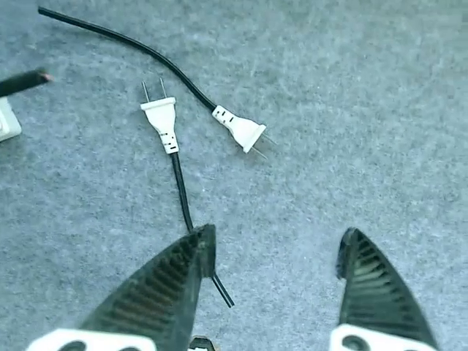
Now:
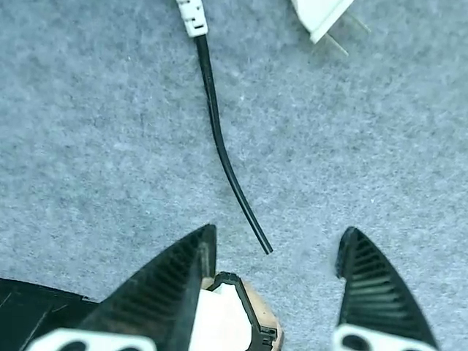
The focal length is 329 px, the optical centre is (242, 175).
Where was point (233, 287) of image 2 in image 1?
[205, 349]
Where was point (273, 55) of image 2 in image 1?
[222, 162]
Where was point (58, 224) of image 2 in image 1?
[53, 305]
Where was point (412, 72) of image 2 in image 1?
[311, 166]
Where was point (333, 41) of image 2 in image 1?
[257, 151]
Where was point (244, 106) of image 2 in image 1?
[205, 195]
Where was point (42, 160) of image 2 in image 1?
[49, 248]
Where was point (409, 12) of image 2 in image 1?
[300, 132]
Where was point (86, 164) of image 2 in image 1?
[86, 249]
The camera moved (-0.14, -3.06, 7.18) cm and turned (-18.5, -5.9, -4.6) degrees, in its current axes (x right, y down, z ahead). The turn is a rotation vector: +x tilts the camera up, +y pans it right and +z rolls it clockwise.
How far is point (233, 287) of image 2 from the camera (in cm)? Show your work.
Same point in image 1: (205, 349)
Lens distortion: small
Corrected for the turn = (205, 349) rotated by (18.5, 5.9, 4.6) degrees = (233, 227)
Parallax in y = 227 - 287 = -60 px
Pixels from centre = 227 - 175 = 52 px
Depth = (focal length × move down - pixels from centre × move ahead) / parallax = (329 × (-3.06) - 52 × 7.18) / (-60) = (-1006.74 - 373.36) / (-60) = -1380.1 / (-60) = 23.0 cm
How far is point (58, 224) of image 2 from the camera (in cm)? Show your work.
Same point in image 1: (53, 305)
Lens distortion: small
Corrected for the turn = (53, 305) rotated by (18.5, 5.9, 4.6) degrees = (101, 177)
Parallax in y = 177 - 224 = -47 px
Pixels from centre = 177 - 175 = 2 px
Depth = (focal length × move down - pixels from centre × move ahead) / parallax = (329 × (-3.06) - 2 × 7.18) / (-47) = (-1006.74 - 14.36) / (-47) = -1021.1 / (-47) = 21.7 cm
